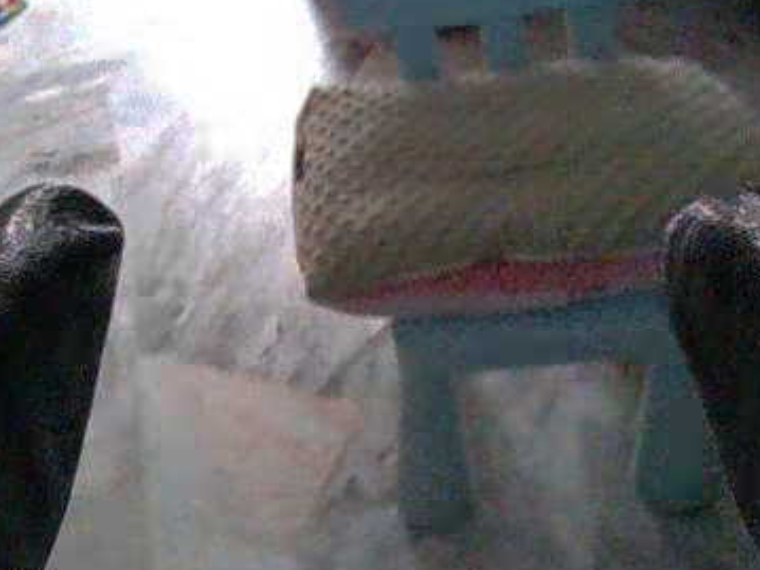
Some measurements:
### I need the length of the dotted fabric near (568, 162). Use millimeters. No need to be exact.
415 mm

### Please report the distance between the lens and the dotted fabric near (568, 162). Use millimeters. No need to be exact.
762 mm

